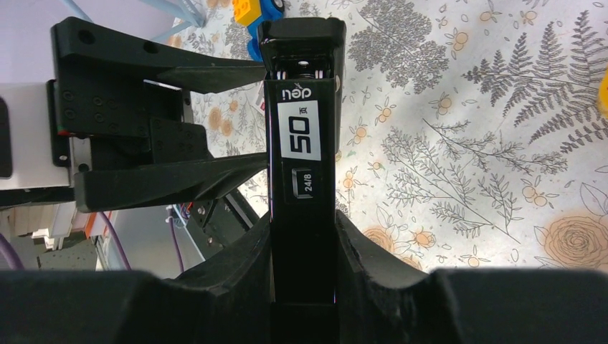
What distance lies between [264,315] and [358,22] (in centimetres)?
35.2

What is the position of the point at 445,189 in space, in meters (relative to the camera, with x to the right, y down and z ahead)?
(0.132, 0.013, 0.295)

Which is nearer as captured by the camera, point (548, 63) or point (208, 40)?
point (548, 63)

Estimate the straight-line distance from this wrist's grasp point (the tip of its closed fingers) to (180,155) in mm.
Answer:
123

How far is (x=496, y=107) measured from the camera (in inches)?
10.52

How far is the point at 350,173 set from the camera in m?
0.364

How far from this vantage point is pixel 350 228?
11.2cm

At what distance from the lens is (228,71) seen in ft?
0.656

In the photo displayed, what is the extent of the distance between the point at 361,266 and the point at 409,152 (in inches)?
10.30

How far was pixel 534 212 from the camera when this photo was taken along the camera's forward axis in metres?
0.250

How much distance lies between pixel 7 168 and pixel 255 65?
0.472 ft

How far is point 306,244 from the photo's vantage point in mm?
120

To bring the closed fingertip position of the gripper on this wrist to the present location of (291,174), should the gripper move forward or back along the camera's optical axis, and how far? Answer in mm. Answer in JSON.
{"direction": "back", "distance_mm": 33}

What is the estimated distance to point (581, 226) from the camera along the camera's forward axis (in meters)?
0.232

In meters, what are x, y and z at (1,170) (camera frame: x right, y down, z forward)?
(-0.155, -0.003, 0.156)

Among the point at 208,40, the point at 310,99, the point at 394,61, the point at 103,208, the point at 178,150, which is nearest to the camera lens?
the point at 310,99

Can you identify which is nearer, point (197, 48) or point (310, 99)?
point (310, 99)

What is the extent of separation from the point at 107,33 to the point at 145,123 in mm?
55

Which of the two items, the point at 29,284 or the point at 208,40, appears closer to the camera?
the point at 29,284

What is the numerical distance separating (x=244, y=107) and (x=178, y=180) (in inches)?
12.78

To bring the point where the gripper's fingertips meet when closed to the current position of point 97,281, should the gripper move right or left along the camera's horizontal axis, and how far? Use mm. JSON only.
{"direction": "left", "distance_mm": 22}

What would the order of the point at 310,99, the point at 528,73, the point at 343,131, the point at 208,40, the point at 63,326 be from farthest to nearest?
1. the point at 208,40
2. the point at 343,131
3. the point at 528,73
4. the point at 310,99
5. the point at 63,326

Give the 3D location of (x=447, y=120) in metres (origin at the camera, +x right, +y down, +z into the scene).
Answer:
(0.133, -0.052, 0.294)

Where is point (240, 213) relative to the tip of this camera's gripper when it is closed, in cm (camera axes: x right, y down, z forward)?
(-10.6, 4.3, 35.0)

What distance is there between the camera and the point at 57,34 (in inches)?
6.47

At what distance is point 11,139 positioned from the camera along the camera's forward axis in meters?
0.157

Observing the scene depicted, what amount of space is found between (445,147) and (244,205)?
12.42 inches
